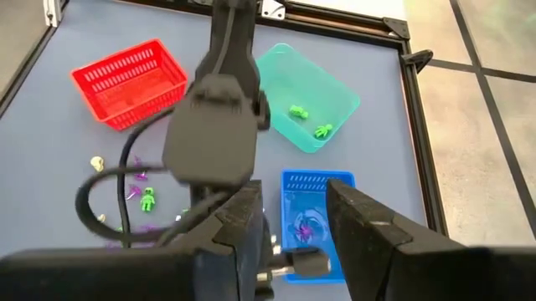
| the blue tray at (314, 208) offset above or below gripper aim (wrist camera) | down 18.8 centimeters |
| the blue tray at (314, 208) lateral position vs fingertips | right 6.5 centimeters |
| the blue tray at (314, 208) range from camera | 43.9 centimeters |
